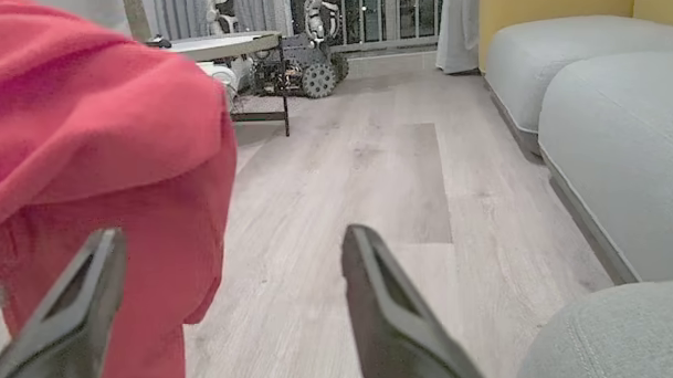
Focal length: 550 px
Let me know the depth of the surface at x=304, y=144. [feet] Digits only. 7.8
Distance, the surface at x=449, y=151 to the surface at x=462, y=125, in feet? Digits only. 1.2
The surface at x=462, y=125 — depth, in feet? Digits only. 8.0
Which has the larger depth value, the surface at x=449, y=151 or the surface at x=643, y=126? surface at x=449, y=151
In terms of distance from the camera, does the surface at x=306, y=312 exceed the surface at x=367, y=128? Yes or no? No
Give the depth of the surface at x=276, y=254 relative to the camera. [feet] Digits only. 4.6
How far from the surface at x=367, y=128 is the surface at x=304, y=144, in feet? Digits only. 1.1
How far is the surface at x=306, y=312 from the surface at x=643, y=126, in feet? Digits only. 2.3
